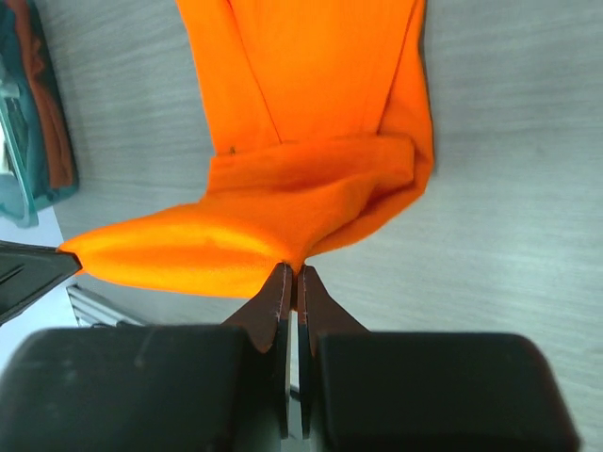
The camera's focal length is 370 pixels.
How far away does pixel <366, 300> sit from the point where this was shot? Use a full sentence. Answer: The camera sees pixel <366, 300> at a depth of 32.4 cm.
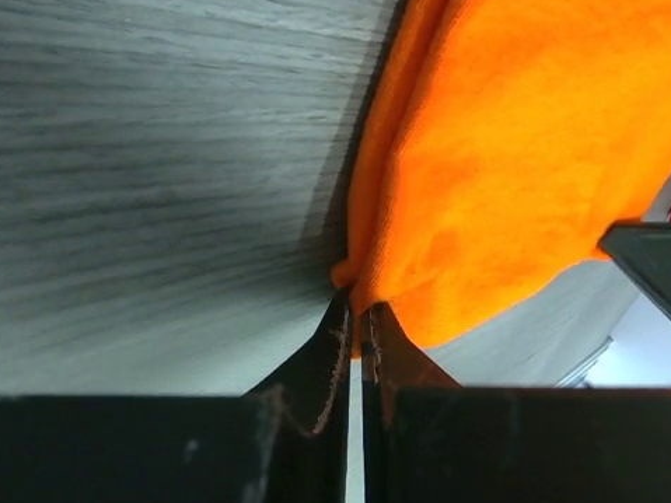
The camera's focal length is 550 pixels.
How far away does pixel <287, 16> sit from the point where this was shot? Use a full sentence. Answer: The camera sees pixel <287, 16> at a depth of 8.6 cm.
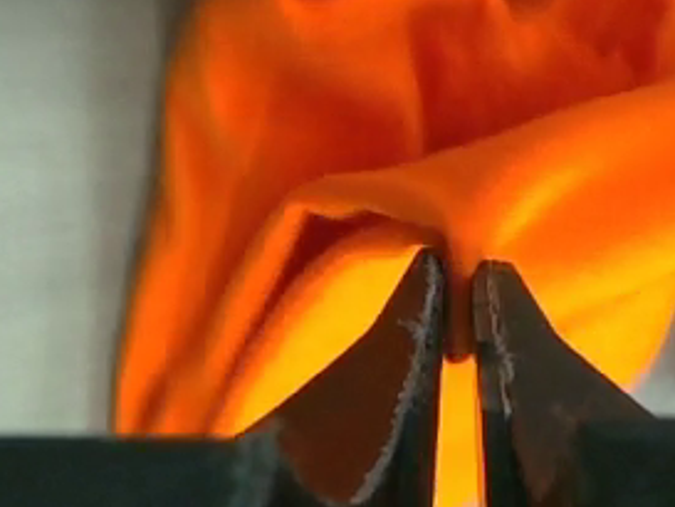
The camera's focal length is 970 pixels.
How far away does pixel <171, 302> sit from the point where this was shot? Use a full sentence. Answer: The camera sees pixel <171, 302> at a depth of 21.2 cm.
